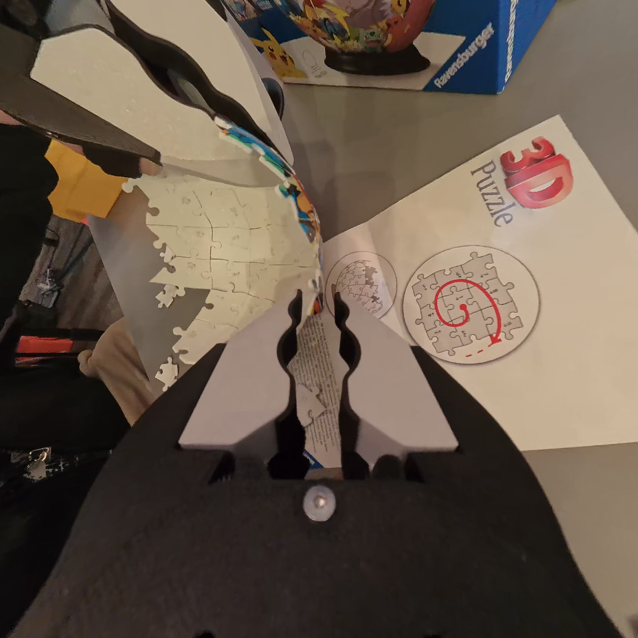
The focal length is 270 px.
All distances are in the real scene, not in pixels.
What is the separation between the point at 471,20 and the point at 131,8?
0.141 metres

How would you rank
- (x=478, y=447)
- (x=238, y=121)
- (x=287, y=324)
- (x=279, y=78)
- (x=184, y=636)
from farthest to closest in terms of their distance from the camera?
(x=279, y=78) > (x=238, y=121) > (x=287, y=324) > (x=478, y=447) > (x=184, y=636)

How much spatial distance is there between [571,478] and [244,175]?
198mm

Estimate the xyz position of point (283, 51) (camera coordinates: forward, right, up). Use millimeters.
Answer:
(205, -27, 205)

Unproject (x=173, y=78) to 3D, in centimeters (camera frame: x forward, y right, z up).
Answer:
(12.4, -6.7, 11.1)

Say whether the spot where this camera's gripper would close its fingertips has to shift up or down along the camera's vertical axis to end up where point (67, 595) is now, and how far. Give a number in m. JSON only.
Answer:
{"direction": "down", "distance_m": 0.058}

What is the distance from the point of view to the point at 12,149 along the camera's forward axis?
0.622 ft

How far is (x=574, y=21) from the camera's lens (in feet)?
0.443

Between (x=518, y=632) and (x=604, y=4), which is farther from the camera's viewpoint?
(x=604, y=4)

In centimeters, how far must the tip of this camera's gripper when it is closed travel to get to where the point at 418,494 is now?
11.4

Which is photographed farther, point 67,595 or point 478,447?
point 478,447

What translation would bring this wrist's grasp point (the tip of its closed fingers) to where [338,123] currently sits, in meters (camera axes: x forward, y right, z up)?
(0.055, 0.015, 0.137)

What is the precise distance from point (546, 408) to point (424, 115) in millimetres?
181

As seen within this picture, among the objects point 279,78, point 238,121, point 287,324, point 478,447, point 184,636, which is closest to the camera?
point 184,636

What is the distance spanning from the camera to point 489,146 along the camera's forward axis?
0.149 metres

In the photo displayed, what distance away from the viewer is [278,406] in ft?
0.239

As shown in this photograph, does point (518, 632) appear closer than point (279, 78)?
Yes

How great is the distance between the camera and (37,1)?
95 mm

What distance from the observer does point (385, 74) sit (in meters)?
0.176

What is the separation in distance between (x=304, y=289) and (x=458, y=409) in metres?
0.102

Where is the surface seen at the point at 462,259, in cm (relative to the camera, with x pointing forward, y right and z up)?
(14.8, 7.9, 3.3)

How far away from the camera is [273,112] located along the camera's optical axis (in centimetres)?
12.8

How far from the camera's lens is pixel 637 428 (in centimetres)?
10.6

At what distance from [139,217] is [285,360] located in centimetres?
39.7

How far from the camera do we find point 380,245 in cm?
17.6

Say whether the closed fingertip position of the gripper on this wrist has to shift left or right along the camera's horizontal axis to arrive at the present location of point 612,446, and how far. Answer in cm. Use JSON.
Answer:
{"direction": "right", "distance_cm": 12.0}

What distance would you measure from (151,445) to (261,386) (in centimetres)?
2.9
